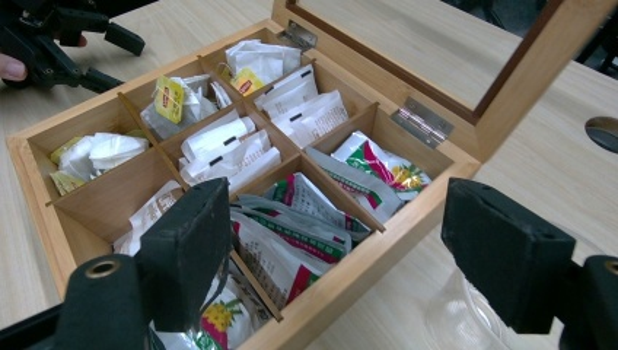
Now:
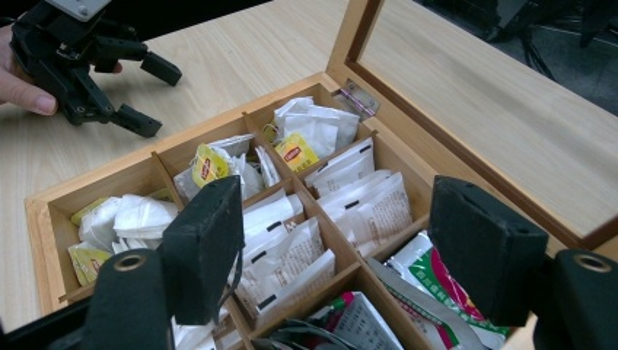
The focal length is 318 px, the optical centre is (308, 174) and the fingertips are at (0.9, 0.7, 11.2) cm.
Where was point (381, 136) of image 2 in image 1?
[319, 62]
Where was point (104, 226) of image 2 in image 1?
[81, 161]
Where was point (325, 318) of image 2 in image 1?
[271, 193]
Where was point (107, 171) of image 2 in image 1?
[77, 111]
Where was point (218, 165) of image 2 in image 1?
[174, 90]
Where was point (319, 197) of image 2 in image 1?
[270, 119]
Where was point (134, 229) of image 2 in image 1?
[108, 157]
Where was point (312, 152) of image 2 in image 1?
[261, 83]
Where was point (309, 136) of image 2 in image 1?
[258, 70]
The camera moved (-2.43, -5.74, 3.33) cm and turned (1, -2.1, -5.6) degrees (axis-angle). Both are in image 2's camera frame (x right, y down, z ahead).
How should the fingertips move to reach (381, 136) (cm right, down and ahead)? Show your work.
In image 1: (319, 62)
Lens distortion: small
Without the rotation = (319, 62) rotated by (-1, 2.1, 5.6) degrees = (341, 70)
Parallax in y = 70 − 136 = -66 px
Pixels from centre = 70 − 174 = -104 px
Depth = (focal length × move down − pixels from centre × move ahead) ÷ parallax = (318 × (-5.74) − (-104) × 3.33) ÷ (-66) = (-1825.32 − (-346.32)) ÷ (-66) = -1479 ÷ (-66) = 22.4 cm
Right of the camera = (x − centre x) × depth ÷ focal length = (381 − 308) × 22.4 ÷ 318 = 5.1 cm
Down from the camera = (y − centre y) × depth ÷ focal length = (136 − 174) × 22.4 ÷ 318 = -2.7 cm
From the fingertips = (right, down, depth) − fingertips = (5.1, -2.7, 22.4) − (0.9, 0.7, 11.2) = (4.2, -3.4, 11.2) cm
Would the fingertips close on that exact spot? no
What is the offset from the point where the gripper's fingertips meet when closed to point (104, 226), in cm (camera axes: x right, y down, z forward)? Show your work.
In image 1: (81, 161)
Lens distortion: small
Without the rotation = (81, 161) rotated by (-1, 2.1, 5.6) degrees = (100, 146)
Parallax in y = 146 − 226 = -80 px
Pixels from centre = 146 − 174 = -28 px
Depth = (focal length × move down − pixels from centre × move ahead) ÷ parallax = (318 × (-5.74) − (-28) × 3.33) ÷ (-80) = (-1825.32 − (-93.24)) ÷ (-80) = -1732.08 ÷ (-80) = 21.7 cm
Right of the camera = (x − centre x) × depth ÷ focal length = (104 − 308) × 21.7 ÷ 318 = -13.9 cm
Down from the camera = (y − centre y) × depth ÷ focal length = (226 − 174) × 21.7 ÷ 318 = 3.5 cm
From the fingertips = (right, down, depth) − fingertips = (-13.9, 3.5, 21.7) − (0.9, 0.7, 11.2) = (-14.8, 2.8, 10.5) cm
Would the fingertips close on that exact spot? no
